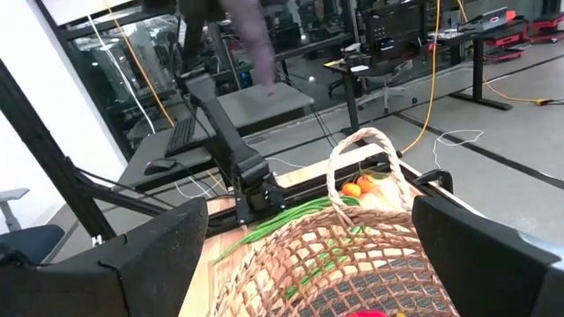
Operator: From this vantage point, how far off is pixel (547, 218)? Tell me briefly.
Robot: From the lens, pixel (547, 218) is about 1.50 metres away.
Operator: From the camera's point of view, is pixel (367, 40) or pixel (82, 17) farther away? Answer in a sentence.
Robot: Between pixel (82, 17) and pixel (367, 40), the more distant from the lens is pixel (82, 17).
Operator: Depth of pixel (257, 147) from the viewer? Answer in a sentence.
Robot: As far as I can tell, pixel (257, 147) is 3.27 metres from the camera.
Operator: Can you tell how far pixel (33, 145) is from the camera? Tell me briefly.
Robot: The camera depth at pixel (33, 145) is 0.54 metres.
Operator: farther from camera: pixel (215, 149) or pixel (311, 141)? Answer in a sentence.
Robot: Looking at pixel (215, 149) and pixel (311, 141), the one further back is pixel (311, 141).
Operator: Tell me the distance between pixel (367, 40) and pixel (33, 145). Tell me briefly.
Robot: The straight-line distance between pixel (367, 40) and pixel (33, 145) is 2.21 metres.
